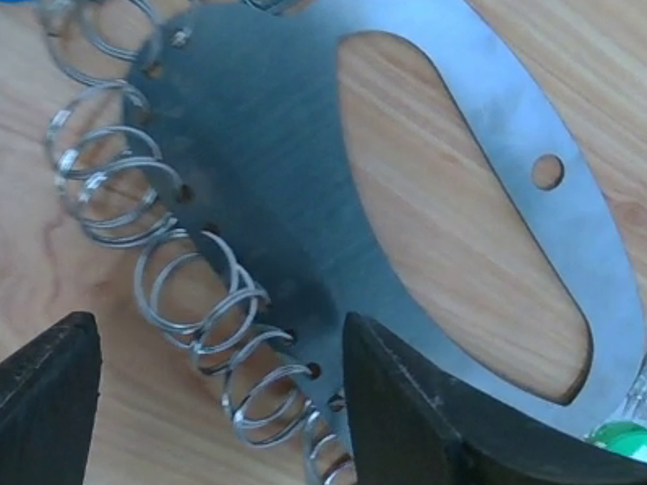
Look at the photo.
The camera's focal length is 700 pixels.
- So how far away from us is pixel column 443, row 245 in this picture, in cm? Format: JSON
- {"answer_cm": 16.7}
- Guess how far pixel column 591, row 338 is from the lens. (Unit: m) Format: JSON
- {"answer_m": 0.180}
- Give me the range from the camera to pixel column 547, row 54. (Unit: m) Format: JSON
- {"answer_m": 0.163}
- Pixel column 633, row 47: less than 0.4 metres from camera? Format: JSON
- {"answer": true}
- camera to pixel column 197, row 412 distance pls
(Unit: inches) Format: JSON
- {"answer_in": 6.3}
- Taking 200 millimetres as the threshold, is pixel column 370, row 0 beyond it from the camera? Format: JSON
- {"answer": false}
